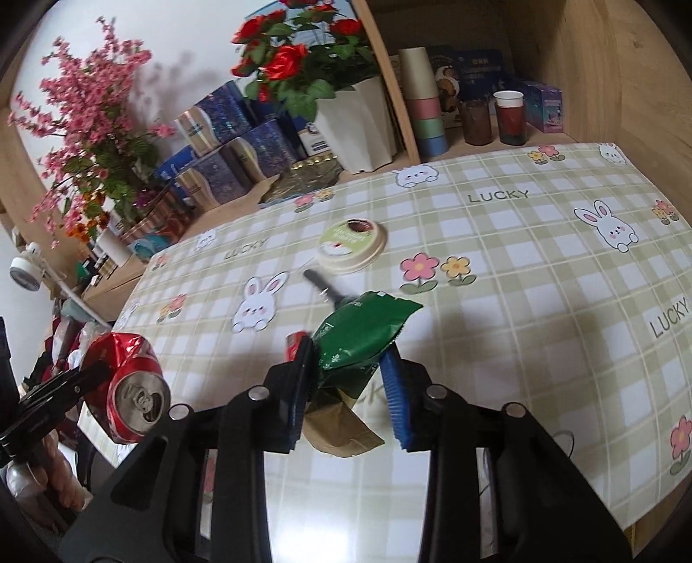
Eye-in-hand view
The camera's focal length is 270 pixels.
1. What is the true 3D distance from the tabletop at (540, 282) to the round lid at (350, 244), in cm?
21.6 cm
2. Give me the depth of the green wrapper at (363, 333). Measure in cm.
10.4 cm
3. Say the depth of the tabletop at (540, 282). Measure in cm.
20.9 cm
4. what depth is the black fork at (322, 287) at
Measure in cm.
30.4 cm
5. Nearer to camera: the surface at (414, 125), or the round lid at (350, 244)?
the round lid at (350, 244)
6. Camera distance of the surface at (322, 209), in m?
0.433 m
